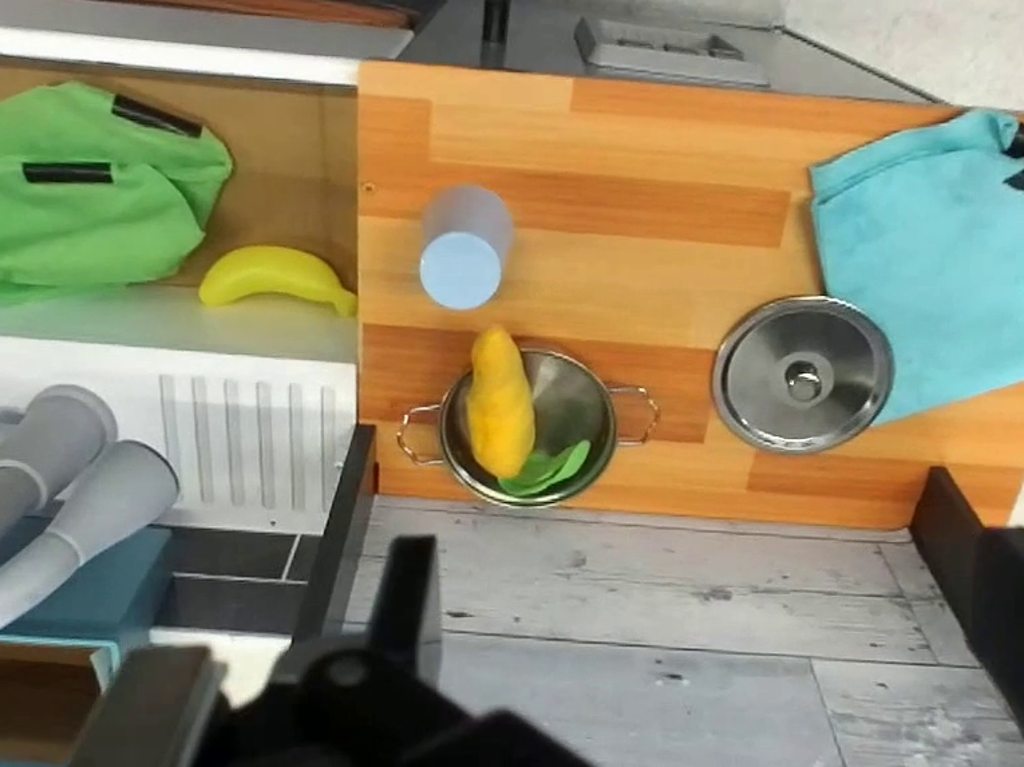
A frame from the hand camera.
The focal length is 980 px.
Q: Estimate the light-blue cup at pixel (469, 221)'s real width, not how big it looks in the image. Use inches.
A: 1.5 in.
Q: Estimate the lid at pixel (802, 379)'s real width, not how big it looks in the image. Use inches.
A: 3.8 in.
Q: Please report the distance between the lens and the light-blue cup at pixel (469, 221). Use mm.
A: 466 mm.
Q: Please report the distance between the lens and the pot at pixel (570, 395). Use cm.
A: 55.0 cm.
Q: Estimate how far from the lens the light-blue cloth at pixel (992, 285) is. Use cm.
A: 50.7 cm.
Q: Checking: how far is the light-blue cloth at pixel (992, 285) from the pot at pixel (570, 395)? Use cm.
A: 22.7 cm.
